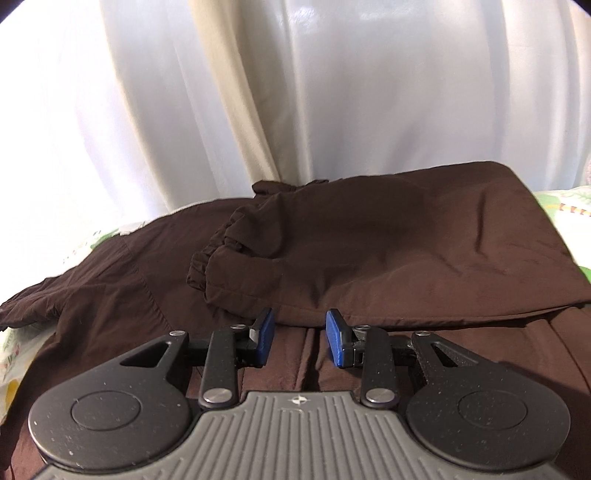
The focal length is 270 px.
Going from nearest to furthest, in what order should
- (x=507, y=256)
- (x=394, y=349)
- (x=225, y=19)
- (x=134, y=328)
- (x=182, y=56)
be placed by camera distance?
(x=394, y=349), (x=507, y=256), (x=134, y=328), (x=225, y=19), (x=182, y=56)

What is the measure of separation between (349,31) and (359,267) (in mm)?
333

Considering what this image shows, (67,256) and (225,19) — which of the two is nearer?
(225,19)

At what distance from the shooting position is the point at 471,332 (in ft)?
0.52

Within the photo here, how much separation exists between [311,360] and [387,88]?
380mm

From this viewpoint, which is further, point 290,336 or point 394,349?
point 290,336

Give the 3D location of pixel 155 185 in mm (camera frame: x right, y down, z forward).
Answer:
(-308, -128, 512)

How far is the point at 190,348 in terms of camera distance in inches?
3.12

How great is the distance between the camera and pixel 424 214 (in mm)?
263

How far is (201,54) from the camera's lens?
346mm

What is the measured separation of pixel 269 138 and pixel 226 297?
288 millimetres

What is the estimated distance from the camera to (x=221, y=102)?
0.40 metres

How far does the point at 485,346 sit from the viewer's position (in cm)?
14.4

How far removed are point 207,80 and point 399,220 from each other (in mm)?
378

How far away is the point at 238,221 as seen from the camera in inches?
11.62

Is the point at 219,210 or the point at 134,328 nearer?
the point at 134,328

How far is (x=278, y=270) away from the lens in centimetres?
24.4

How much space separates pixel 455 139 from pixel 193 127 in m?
0.46

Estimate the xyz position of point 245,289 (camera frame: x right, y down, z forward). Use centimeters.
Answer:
(-4.8, 3.8, 23.2)

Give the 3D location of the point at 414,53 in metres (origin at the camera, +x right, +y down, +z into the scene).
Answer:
(0.168, -0.283, 0.301)

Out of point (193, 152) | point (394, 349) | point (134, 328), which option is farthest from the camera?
point (193, 152)

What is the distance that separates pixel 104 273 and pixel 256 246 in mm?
231

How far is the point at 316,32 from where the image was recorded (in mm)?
305
